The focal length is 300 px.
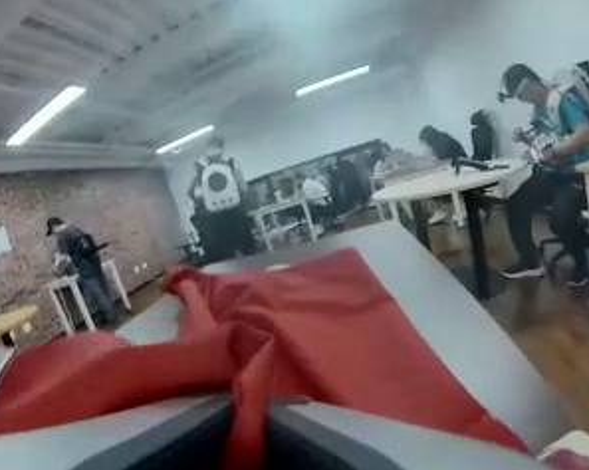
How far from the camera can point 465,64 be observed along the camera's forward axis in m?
3.181

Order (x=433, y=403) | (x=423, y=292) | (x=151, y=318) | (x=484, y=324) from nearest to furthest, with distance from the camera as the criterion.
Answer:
(x=433, y=403), (x=484, y=324), (x=423, y=292), (x=151, y=318)

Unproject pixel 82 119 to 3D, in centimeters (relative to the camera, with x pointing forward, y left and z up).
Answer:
(342.3, 293.7, 167.4)

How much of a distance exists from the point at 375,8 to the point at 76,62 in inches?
150.63

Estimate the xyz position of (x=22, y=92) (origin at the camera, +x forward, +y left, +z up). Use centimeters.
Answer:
(219.6, 279.4, 156.5)

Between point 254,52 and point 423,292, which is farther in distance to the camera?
point 254,52

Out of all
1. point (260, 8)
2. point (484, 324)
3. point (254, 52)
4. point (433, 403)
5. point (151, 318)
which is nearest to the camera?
point (433, 403)

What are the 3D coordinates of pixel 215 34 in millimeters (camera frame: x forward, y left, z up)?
(2704, 756, 2096)

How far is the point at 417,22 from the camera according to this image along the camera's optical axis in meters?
3.744

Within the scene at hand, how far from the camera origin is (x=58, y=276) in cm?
325.5

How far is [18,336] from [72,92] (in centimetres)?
280.2

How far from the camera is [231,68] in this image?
3653 mm

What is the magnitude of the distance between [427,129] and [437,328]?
347.3 cm

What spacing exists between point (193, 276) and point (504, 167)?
1.739m

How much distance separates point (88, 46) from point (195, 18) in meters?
1.133

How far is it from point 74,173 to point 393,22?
5.383 m

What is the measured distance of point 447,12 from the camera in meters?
2.975

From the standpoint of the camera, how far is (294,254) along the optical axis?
1.021 meters

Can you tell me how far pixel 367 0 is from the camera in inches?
129.93

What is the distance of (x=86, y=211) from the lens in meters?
4.015

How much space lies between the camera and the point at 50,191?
341.5cm

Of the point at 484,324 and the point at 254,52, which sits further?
the point at 254,52

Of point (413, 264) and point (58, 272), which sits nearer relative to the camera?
point (413, 264)
